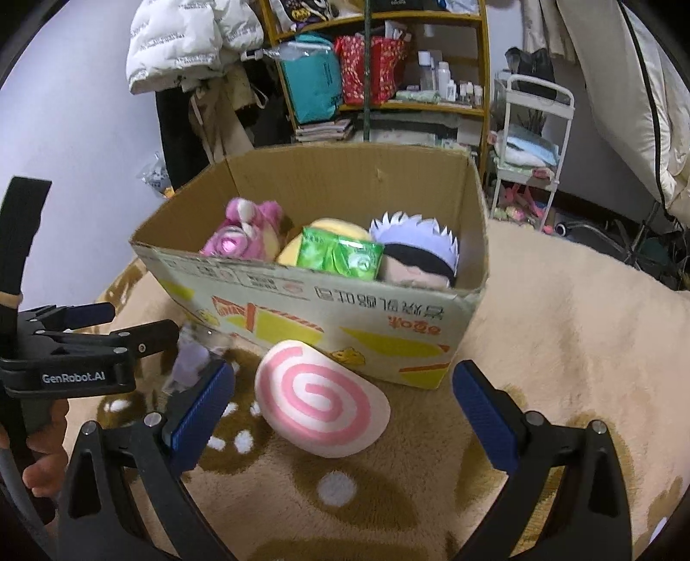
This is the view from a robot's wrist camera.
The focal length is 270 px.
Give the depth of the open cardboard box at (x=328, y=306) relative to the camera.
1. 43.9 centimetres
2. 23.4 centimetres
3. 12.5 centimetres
3

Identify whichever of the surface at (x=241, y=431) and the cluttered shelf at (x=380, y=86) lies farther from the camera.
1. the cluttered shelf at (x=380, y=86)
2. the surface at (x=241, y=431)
1

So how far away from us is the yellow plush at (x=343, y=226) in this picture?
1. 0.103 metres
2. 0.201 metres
2

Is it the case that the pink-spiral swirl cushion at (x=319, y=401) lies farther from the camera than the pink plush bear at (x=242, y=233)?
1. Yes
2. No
2

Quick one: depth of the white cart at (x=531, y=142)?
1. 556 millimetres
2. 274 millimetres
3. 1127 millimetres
1

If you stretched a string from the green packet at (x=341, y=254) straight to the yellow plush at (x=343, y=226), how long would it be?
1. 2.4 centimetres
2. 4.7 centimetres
2

